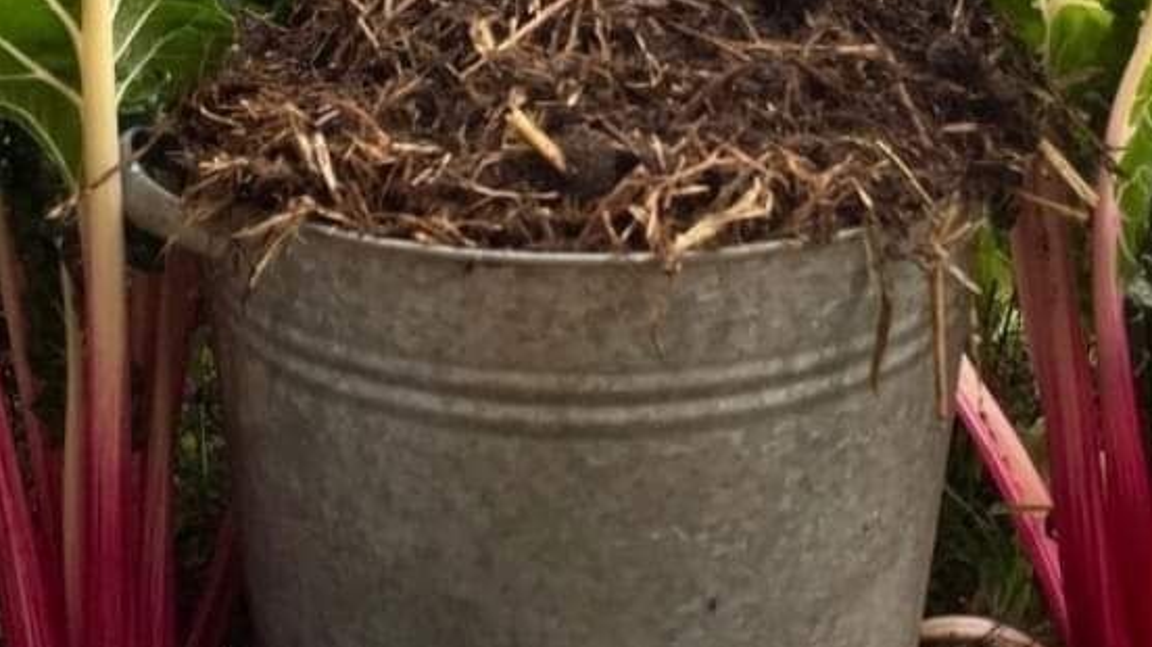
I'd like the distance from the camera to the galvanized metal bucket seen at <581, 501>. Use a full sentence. Along the camera's viewing axis, the galvanized metal bucket seen at <581, 501> is 85.2 centimetres out.
